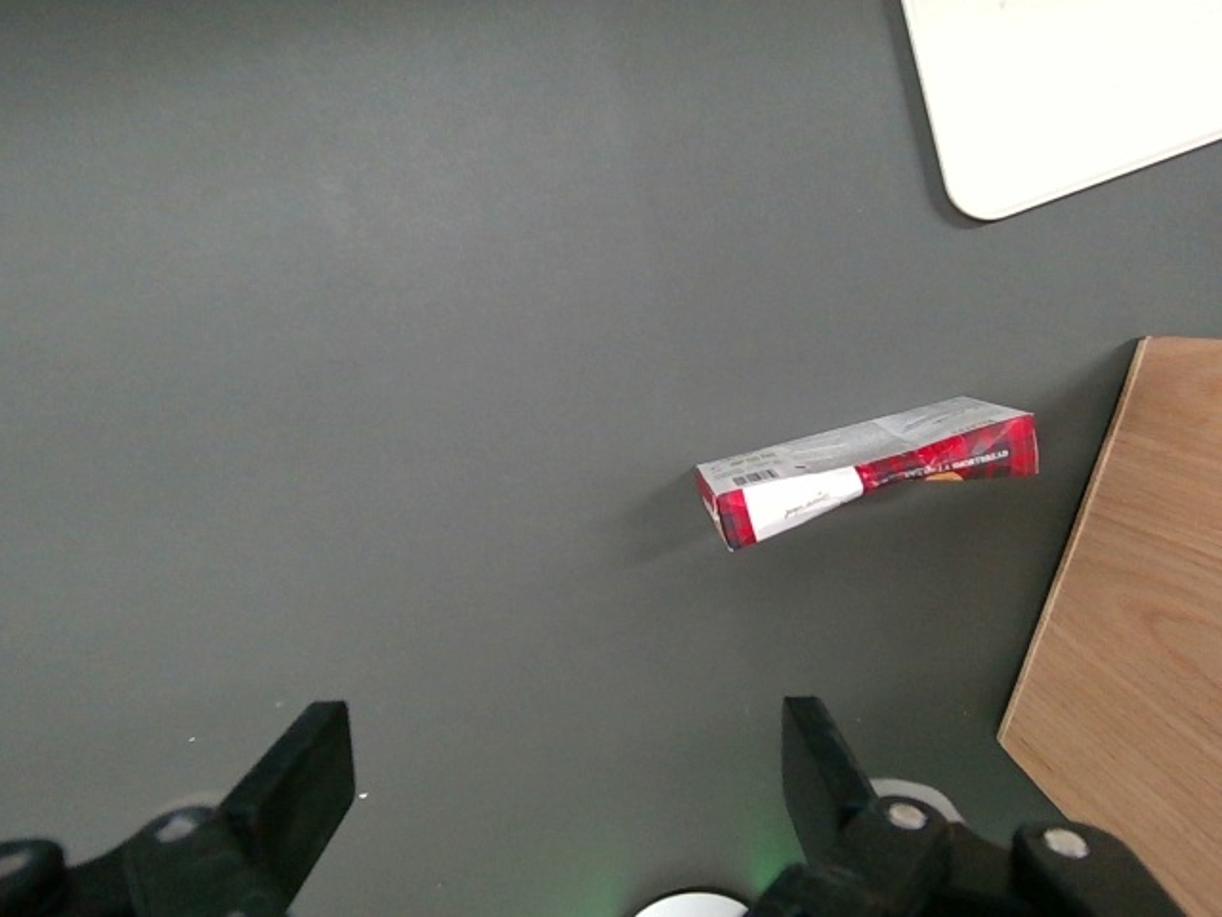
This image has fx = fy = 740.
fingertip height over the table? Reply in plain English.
The drop is 15.9 in.
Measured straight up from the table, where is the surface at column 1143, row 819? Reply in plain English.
Its height is 6.5 in.
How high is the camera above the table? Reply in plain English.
The camera is at 21.7 in.
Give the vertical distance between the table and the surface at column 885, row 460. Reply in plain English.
Its height is 3.9 in.
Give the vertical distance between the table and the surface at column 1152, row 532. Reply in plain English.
Its height is 3.4 in.
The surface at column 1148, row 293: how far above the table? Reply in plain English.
Its height is 0.0 in.
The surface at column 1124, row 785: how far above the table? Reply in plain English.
Its height is 5.7 in.
